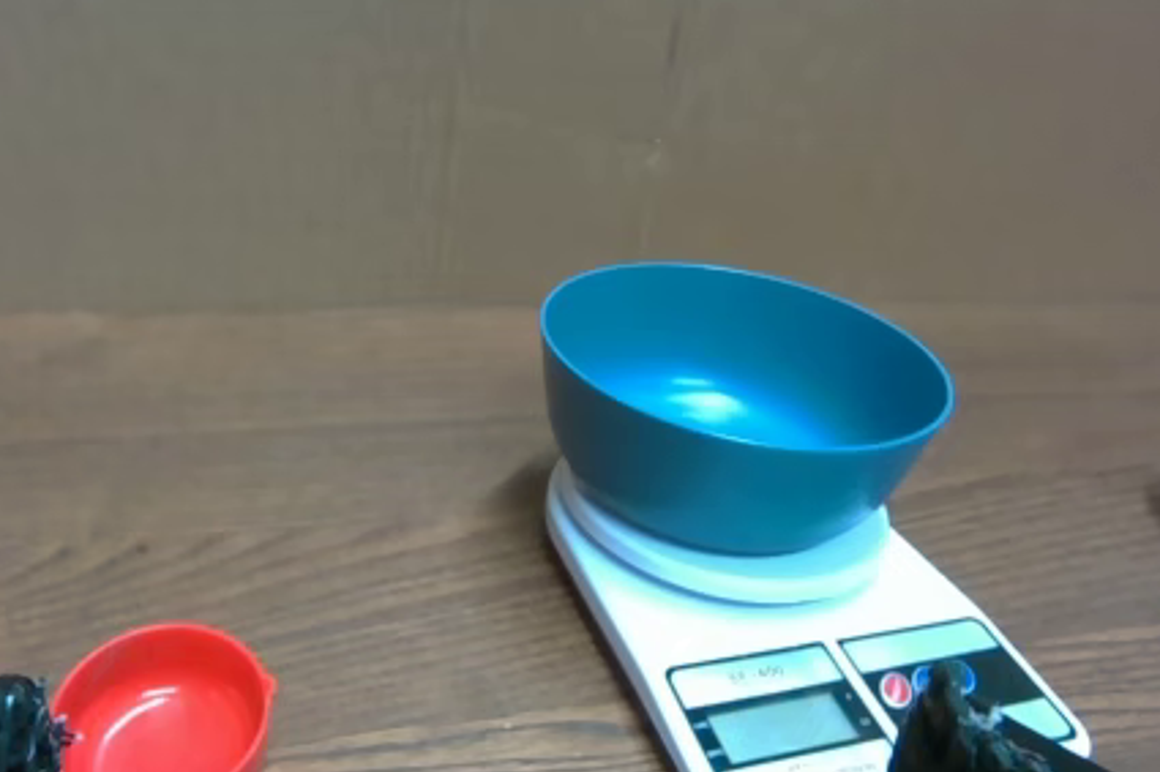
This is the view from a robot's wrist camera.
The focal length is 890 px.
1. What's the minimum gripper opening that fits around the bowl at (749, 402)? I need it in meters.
Looks like 0.137 m.
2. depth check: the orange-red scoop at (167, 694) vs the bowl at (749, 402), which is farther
The bowl, I'd say.
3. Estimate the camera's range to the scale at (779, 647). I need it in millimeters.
325 mm, roughly.
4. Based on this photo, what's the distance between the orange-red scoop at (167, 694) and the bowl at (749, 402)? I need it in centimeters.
That's roughly 29.3 cm.
